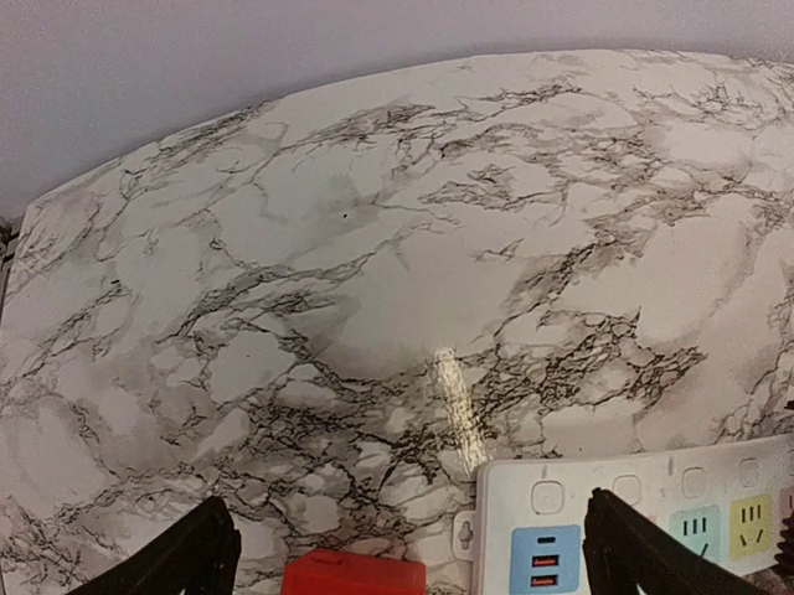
> What's the straight-line gap from fingertip to the red plug cube seen at (324, 570), in millimetres? A rough figure will do. Format: JSON
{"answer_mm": 83}
> fingertips to the long power strip seen at (723, 496), forward component along the gripper's pointing direction only, in millimetres? A rough figure will do. Format: JSON
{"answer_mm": 44}
> How far do the fingertips need to slide left or right to match up with the long power strip seen at (723, 496), in millimetres? A rough figure will do. Format: JSON Count right as positive.
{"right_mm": 169}
> In the camera's picture, would you move the gripper up or down to point at the long power strip seen at (723, 496)? Format: JSON
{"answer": "down"}
